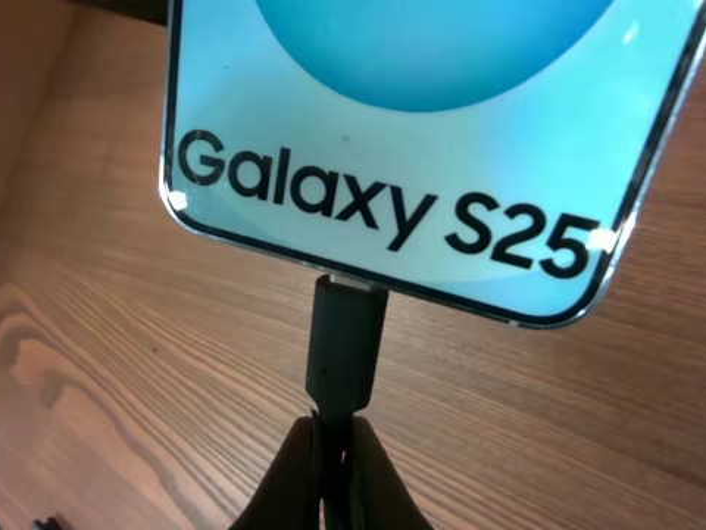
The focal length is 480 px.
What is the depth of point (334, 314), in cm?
8.7
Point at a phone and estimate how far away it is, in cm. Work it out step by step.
Location: (415, 140)
Edge pixels: (162, 164), (655, 164)
Apparent size = 655 - 162 = 493 px
Physical size ≈ 7.1 cm
Depth = focal length * physical size / apparent size = 480 * 7.1 / 493 = 6.9 cm
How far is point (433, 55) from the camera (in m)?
0.063
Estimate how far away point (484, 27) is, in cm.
6.0
